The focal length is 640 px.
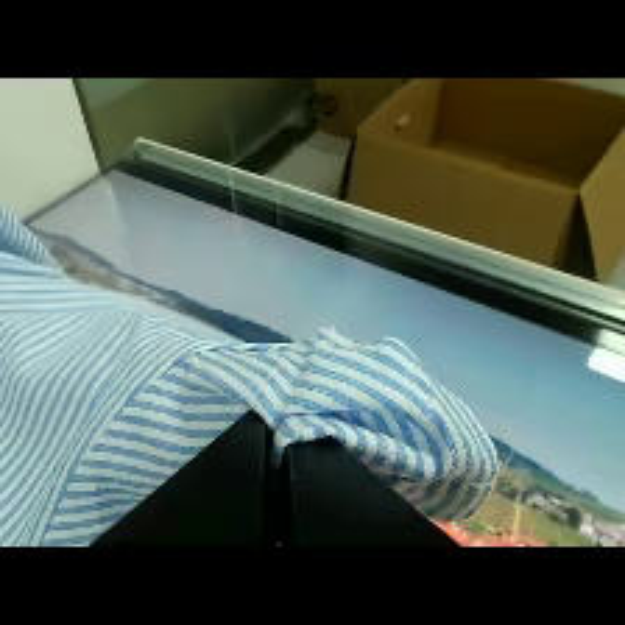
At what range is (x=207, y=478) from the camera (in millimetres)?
126
